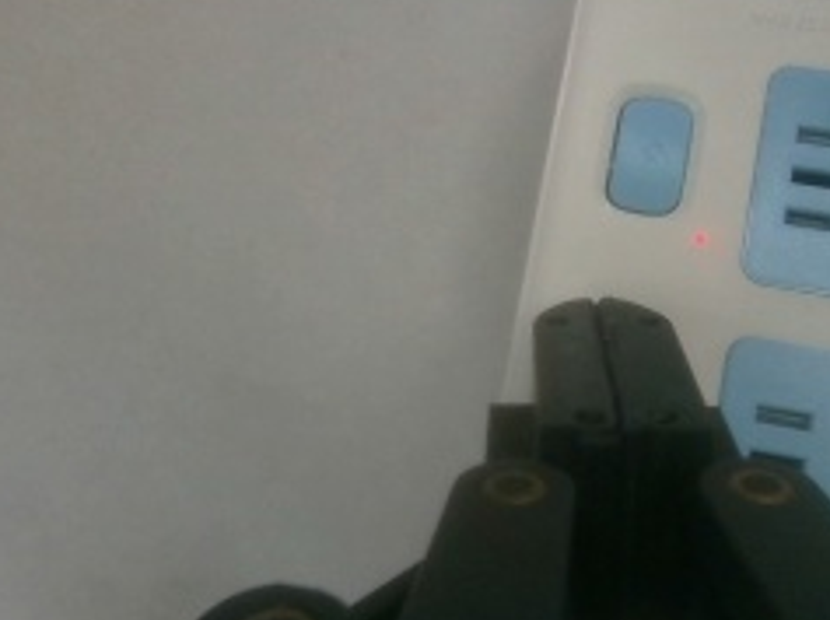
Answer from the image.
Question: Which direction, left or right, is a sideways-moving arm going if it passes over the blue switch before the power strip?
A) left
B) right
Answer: B

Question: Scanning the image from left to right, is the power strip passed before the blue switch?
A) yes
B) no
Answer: B

